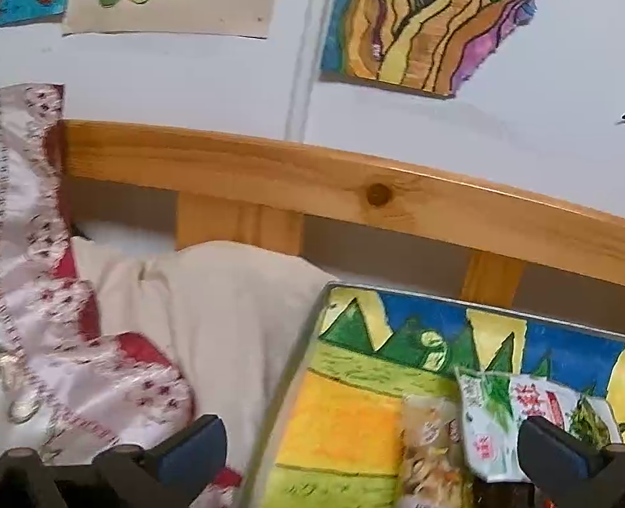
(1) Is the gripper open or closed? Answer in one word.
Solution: Open
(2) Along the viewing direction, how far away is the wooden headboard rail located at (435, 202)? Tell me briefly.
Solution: I'd say 377 mm.
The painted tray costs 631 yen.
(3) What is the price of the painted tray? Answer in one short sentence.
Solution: The painted tray costs 631 yen.
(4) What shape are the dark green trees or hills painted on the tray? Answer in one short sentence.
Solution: They are roughly triangular, with pointed tops.
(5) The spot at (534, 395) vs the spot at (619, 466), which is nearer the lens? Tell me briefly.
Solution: The spot at (619, 466), I think.
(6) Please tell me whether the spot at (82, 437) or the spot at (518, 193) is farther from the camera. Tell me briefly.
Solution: The spot at (518, 193) is further.
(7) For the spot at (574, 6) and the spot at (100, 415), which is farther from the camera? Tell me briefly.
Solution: The spot at (574, 6) is farther.
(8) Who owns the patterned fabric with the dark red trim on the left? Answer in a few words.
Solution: Can't tell from the photo.
